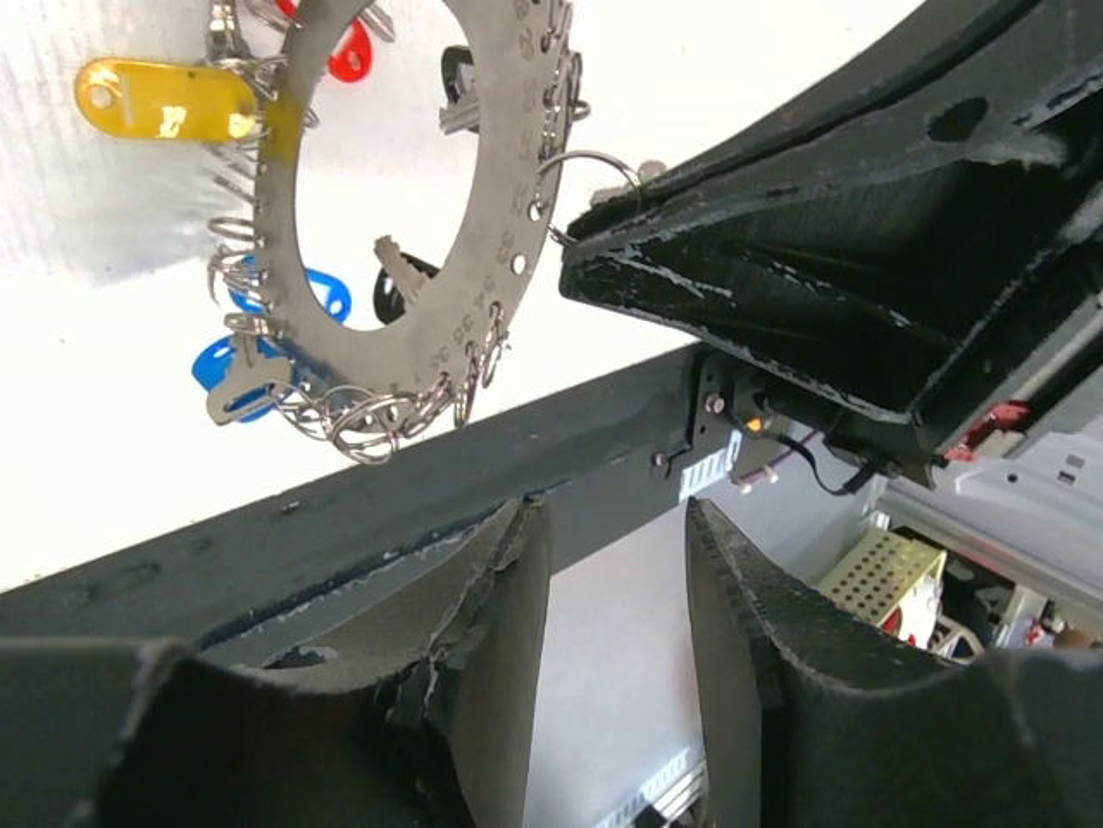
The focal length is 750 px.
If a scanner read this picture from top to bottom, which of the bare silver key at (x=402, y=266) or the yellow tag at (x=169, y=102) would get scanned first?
the yellow tag
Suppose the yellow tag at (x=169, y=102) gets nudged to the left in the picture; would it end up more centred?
no
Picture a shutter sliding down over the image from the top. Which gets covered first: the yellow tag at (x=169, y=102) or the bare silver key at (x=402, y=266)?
the yellow tag
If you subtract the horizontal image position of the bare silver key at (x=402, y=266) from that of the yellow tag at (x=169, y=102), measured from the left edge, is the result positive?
no
